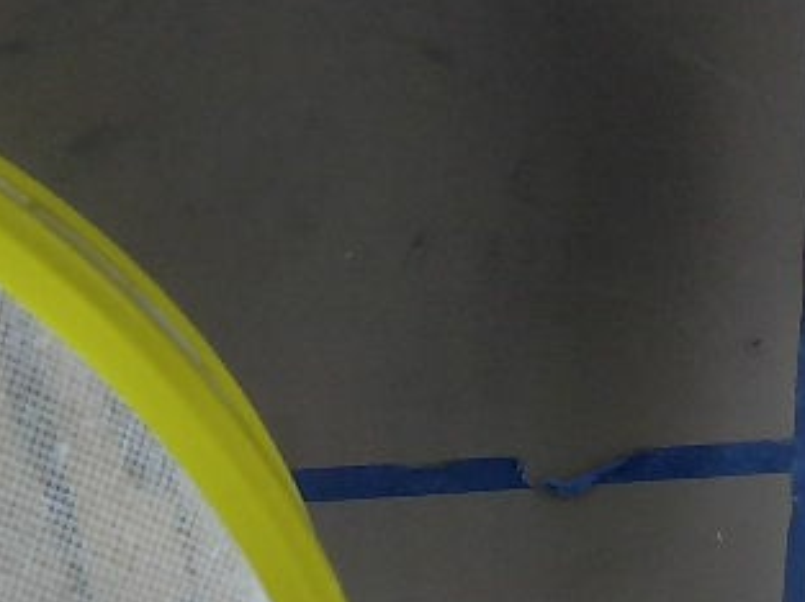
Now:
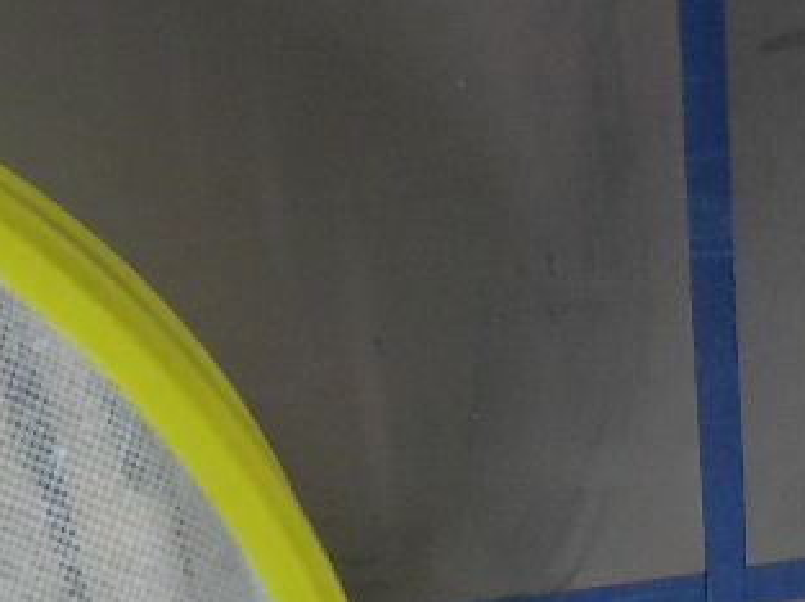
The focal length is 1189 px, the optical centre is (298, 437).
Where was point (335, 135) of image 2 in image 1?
out of view
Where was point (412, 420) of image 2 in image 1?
out of view
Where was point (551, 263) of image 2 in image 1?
out of view
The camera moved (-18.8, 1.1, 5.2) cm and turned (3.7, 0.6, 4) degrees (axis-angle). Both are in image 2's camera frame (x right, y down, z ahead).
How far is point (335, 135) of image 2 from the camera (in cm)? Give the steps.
Match in image 1: out of view, so can't triangulate
Depth by eye ~ 24.4 cm
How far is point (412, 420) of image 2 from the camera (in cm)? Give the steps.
Match in image 1: out of view, so can't triangulate
Depth by eye ~ 25.7 cm
